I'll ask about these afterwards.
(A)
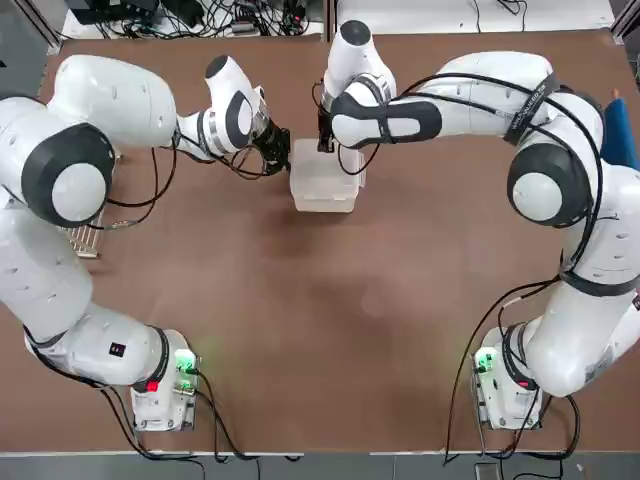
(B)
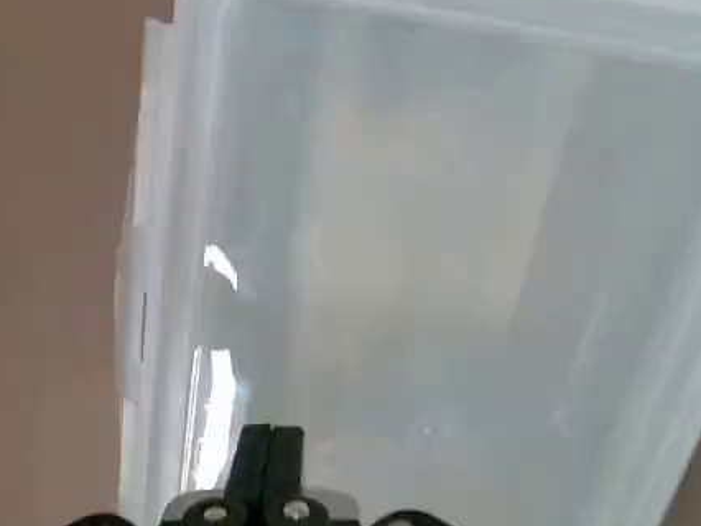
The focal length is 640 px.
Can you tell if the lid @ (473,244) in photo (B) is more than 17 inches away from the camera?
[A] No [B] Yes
[A]
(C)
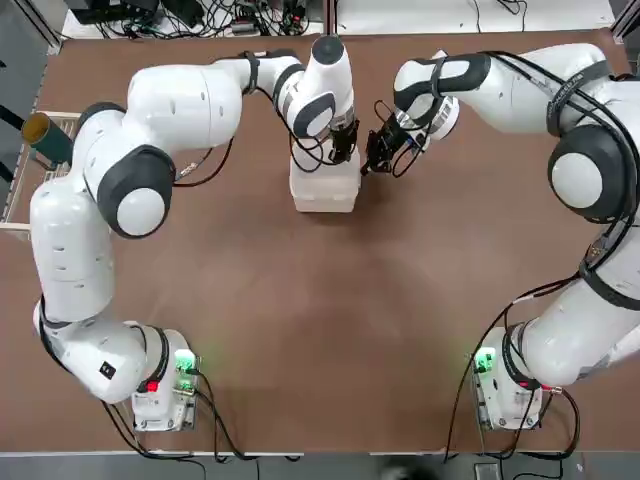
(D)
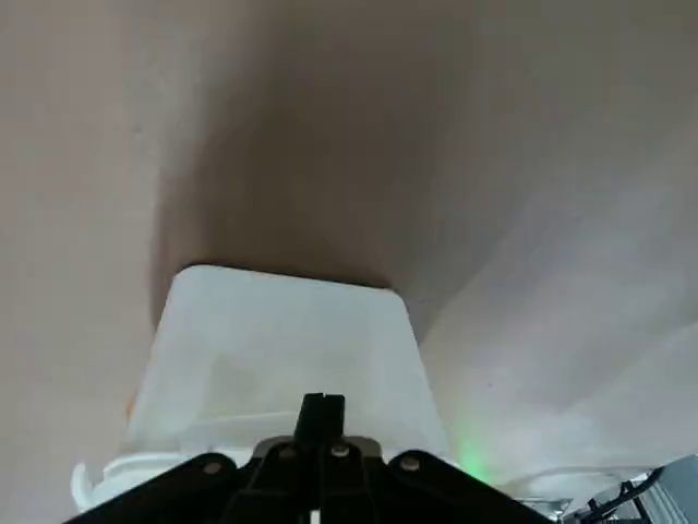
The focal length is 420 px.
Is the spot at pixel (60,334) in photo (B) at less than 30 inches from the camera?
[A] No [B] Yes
[B]
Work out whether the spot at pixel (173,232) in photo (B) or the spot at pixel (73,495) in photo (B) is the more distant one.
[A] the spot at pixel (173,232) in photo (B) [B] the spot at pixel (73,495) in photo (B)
[B]
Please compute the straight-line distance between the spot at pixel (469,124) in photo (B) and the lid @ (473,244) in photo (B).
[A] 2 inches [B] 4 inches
[A]
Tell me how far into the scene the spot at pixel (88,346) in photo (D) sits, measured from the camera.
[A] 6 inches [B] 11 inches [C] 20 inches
[B]
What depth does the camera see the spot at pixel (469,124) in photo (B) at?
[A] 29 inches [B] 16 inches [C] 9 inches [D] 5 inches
[C]
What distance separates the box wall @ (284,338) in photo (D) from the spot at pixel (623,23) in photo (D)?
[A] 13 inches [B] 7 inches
[B]
